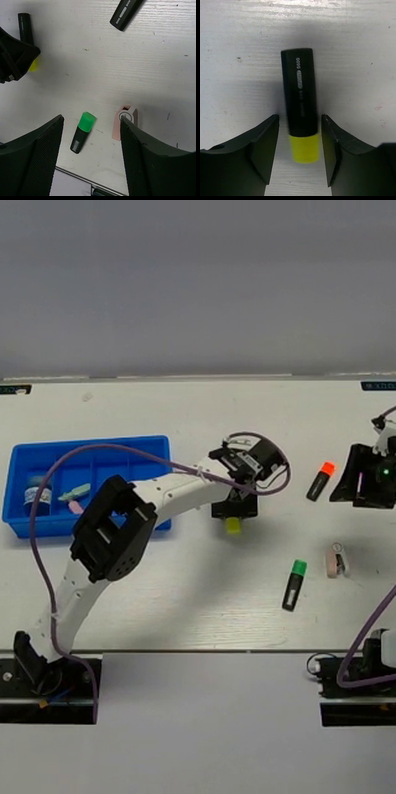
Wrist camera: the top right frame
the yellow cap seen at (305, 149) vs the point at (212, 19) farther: yellow cap seen at (305, 149)
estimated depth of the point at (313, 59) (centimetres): 12.5
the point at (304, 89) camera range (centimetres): 12.3
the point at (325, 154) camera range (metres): 0.119
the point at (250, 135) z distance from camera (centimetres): 9.4
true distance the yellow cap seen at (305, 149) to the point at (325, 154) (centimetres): 2.6
